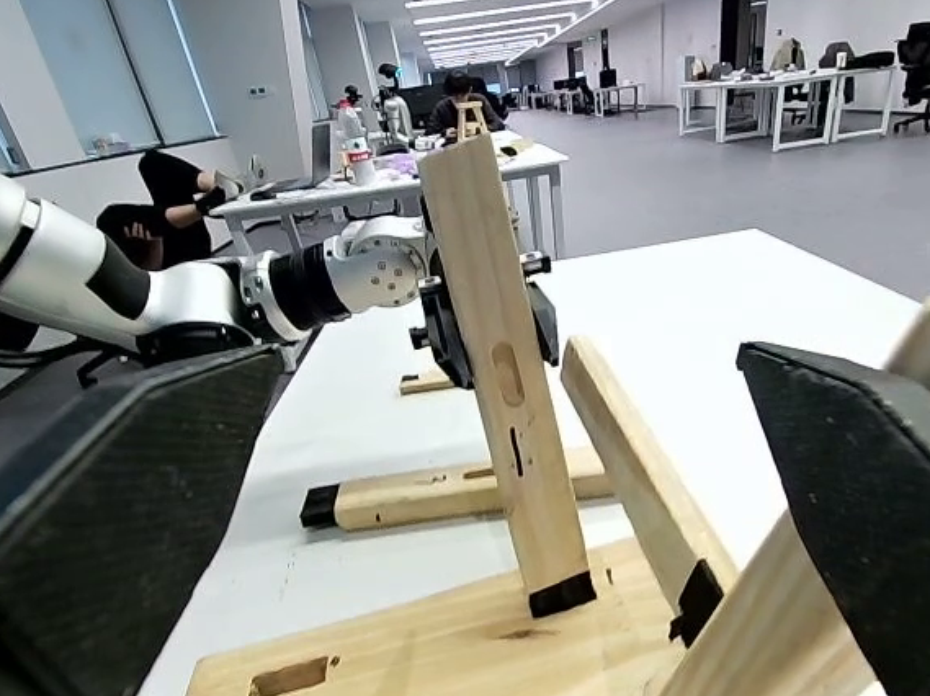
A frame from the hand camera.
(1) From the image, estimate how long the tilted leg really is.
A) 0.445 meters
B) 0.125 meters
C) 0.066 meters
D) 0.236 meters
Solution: D)
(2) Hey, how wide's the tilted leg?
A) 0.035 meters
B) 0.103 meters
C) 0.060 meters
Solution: A)
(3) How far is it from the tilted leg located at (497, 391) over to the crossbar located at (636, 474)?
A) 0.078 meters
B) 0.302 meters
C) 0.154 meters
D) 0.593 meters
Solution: A)
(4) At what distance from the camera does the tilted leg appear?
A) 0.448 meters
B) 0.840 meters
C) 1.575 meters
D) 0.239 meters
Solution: D)
